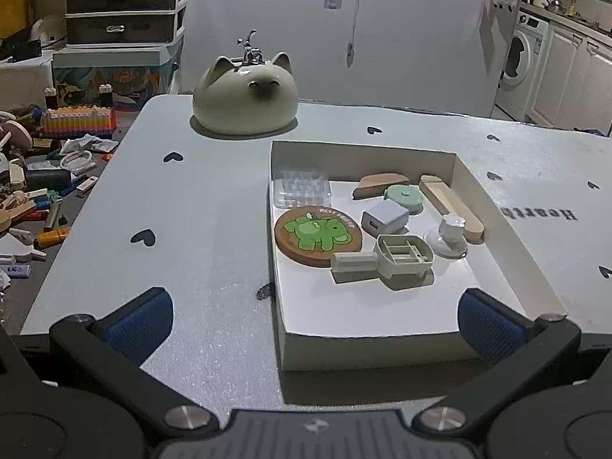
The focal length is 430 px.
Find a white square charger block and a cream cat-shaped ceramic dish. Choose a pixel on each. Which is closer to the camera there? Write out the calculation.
White square charger block: pixel (384, 219), depth ≈ 47.5 cm
Cream cat-shaped ceramic dish: pixel (247, 107), depth ≈ 63.2 cm
Compare the depths: 47.5 < 63.2
Closer to the camera: white square charger block
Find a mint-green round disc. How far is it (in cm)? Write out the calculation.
Location: (404, 197)
Edge pixels: (390, 186), (423, 206)
Size in the image = √((423 − 390)² + (206 − 186)²) = 39 px
Physical size ≈ 5.0 cm
Depth = focal length × physical size / size in the image = 430 × 5.0 / 39 = 55.1 cm
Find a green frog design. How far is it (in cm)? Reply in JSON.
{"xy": [318, 235], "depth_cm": 46.1}
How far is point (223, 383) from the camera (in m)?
0.306
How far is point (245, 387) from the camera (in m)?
0.306
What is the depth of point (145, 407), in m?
0.061
